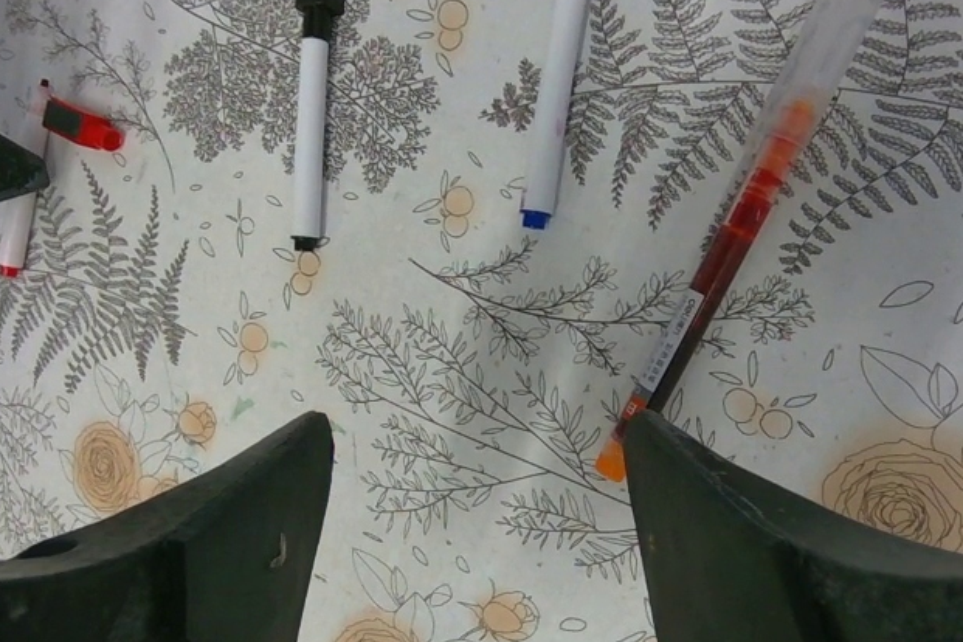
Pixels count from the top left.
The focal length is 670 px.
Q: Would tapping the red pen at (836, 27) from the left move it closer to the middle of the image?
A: no
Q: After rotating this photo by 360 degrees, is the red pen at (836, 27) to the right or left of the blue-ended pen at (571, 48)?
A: right
